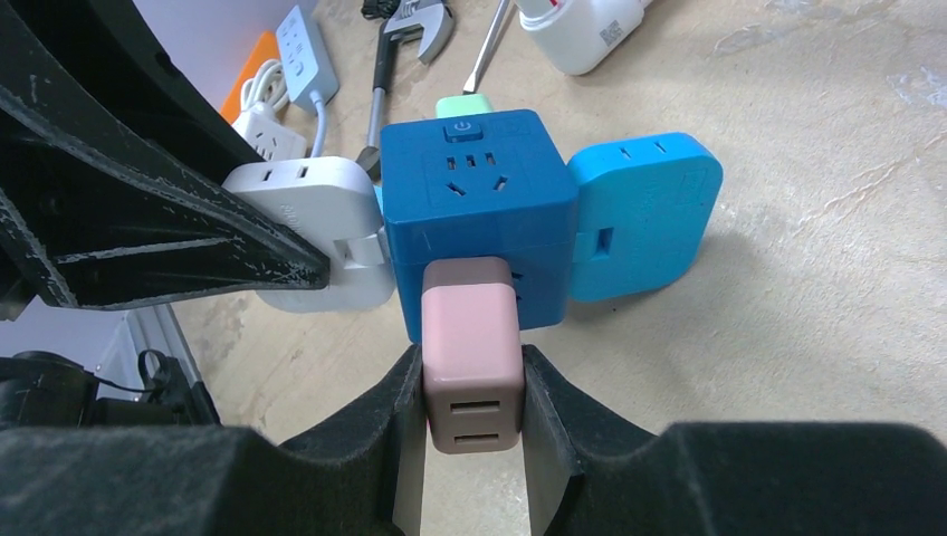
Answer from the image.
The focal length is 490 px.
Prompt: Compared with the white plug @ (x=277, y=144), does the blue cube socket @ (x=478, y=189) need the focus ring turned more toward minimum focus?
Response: Yes.

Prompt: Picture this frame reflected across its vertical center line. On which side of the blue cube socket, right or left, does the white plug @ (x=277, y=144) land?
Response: Right.

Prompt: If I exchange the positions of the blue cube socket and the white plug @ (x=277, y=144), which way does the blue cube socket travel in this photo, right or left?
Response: Left.

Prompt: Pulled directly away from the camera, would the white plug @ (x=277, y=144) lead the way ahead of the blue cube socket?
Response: Yes.

